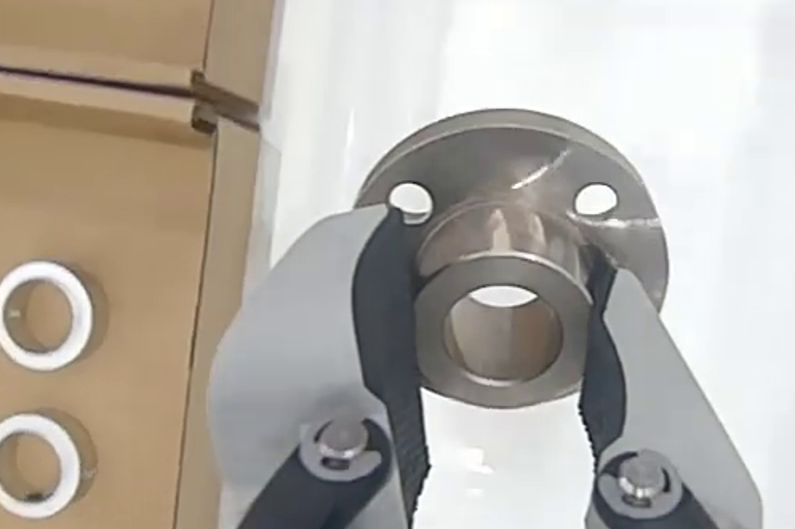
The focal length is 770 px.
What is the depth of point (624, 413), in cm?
10.0
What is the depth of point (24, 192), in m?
0.354
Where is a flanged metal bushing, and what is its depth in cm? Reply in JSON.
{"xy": [519, 203], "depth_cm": 12.8}
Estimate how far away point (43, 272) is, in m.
0.344
